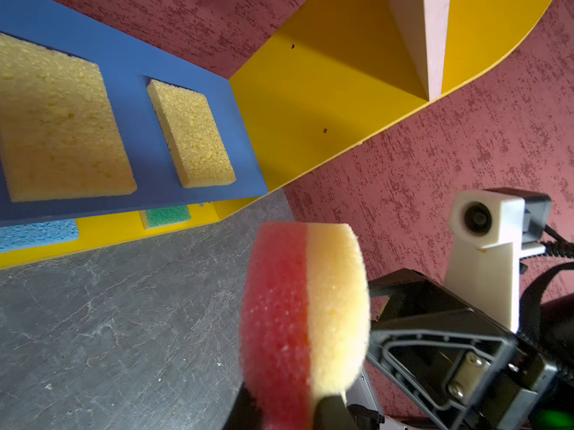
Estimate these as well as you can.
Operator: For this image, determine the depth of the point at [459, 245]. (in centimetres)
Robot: The point at [459, 245] sits about 18.2 centimetres away.
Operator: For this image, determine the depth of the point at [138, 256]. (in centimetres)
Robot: The point at [138, 256] sits about 35.1 centimetres away.
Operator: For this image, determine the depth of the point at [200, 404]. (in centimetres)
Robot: The point at [200, 404] sits about 35.1 centimetres away.
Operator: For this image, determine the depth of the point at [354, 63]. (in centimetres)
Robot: The point at [354, 63] sits about 31.4 centimetres away.
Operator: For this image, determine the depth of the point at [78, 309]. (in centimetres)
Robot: The point at [78, 309] sits about 28.1 centimetres away.
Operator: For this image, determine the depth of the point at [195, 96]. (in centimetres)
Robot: The point at [195, 96] sits about 32.2 centimetres away.
